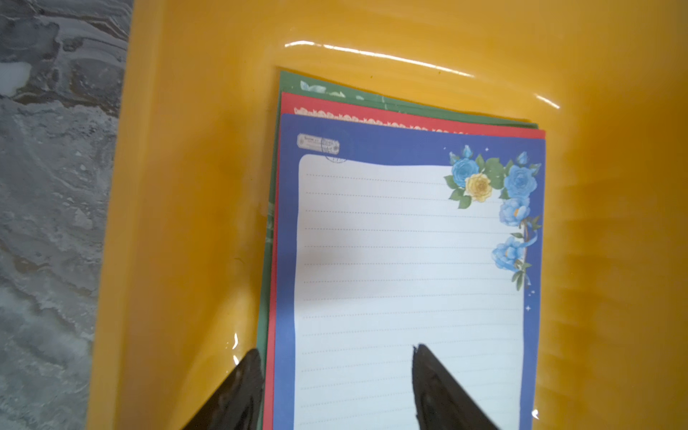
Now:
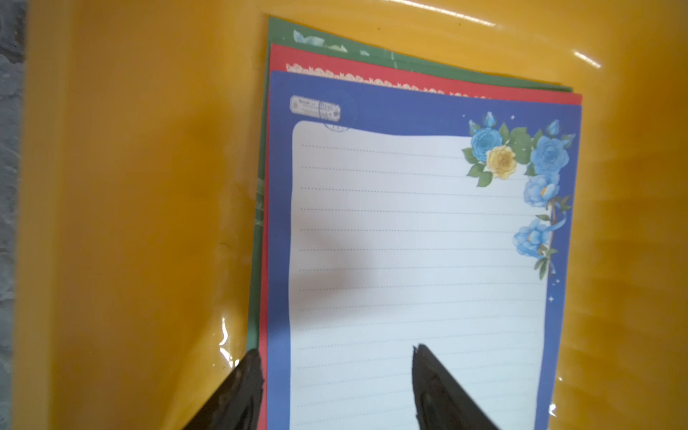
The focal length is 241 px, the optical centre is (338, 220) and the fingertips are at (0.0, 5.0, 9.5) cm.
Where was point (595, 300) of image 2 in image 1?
[567, 309]
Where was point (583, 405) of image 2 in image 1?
[561, 407]
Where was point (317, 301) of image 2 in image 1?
[319, 310]
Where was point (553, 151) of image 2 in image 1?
[523, 177]
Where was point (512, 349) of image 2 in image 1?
[495, 354]
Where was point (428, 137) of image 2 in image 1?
[414, 166]
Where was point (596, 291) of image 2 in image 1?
[567, 301]
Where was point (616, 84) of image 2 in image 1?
[573, 122]
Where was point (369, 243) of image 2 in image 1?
[365, 258]
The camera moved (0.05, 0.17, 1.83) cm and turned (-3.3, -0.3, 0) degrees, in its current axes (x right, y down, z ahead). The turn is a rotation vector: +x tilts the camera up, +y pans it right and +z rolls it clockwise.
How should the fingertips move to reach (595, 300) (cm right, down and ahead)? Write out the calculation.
Match in image 1: (567, 309)
Lens distortion: small
Without the rotation = (567, 309) rotated by (3.3, 0.3, 0) degrees = (565, 294)
Shift in x = 565 - 595 = -30 px
Pixels from centre = 565 - 338 = 227 px
Depth = (focal length × move right - pixels from centre × move ahead) / shift = (241 × 0.05 - 227 × 1.83) / (-30) = (12.05 - 415.41) / (-30) = -403.36 / (-30) = 13.4 cm
Right of the camera ≈ 14.4 cm
Down from the camera ≈ 4.2 cm
Offset = (right, down, depth) - fingertips = (14.4, 4.2, 13.4) - (0.0, 5.0, 9.5) = (14.4, -0.8, 3.9) cm
Between the fingers? no
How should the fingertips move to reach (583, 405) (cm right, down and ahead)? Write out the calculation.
Match in image 1: (561, 407)
Lens distortion: small
Without the rotation = (561, 407) rotated by (3.3, 0.3, 0) degrees = (554, 386)
Shift in x = 554 - 583 = -29 px
Pixels from centre = 554 - 338 = 216 px
Depth = (focal length × move right - pixels from centre × move ahead) / shift = (241 × 0.05 - 216 × 1.83) / (-29) = (12.05 - 395.28) / (-29) = -383.23 / (-29) = 13.2 cm
Right of the camera ≈ 13.5 cm
Down from the camera ≈ 9.5 cm
Offset = (right, down, depth) - fingertips = (13.5, 9.5, 13.2) - (0.0, 5.0, 9.5) = (13.5, 4.5, 3.7) cm
Between the fingers? no
